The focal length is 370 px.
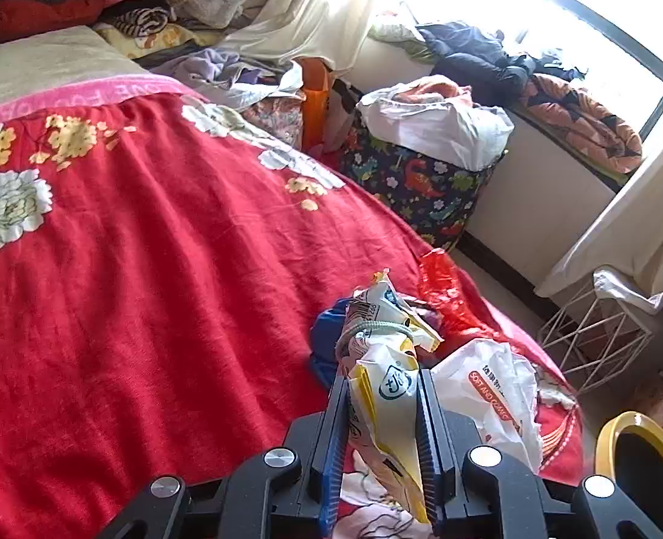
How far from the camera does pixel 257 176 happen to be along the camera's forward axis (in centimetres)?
39.5

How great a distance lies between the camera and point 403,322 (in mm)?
155

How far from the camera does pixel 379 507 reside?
0.18 m

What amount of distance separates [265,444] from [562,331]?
1.46 m

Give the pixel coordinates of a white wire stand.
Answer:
[596, 331]

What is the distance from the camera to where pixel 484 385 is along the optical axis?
5.78 inches

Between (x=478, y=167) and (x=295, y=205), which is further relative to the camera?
(x=478, y=167)

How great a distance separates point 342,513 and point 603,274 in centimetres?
126.3

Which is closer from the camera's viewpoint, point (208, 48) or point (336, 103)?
point (208, 48)

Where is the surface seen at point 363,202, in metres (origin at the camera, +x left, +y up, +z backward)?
(-0.037, 0.080, -0.438)

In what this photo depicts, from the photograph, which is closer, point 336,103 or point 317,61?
point 317,61

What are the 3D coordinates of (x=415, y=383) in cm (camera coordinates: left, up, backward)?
(-2.6, -3.6, -11.3)

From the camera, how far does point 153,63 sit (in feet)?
3.79

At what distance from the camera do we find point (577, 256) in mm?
1118

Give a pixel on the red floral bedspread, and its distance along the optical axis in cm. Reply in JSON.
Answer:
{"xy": [105, 276], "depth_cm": 22.4}

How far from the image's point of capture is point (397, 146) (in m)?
1.09

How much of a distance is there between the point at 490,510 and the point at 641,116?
2.26 metres

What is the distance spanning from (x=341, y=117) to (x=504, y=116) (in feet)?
2.33

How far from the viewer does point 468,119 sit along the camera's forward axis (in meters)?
1.01
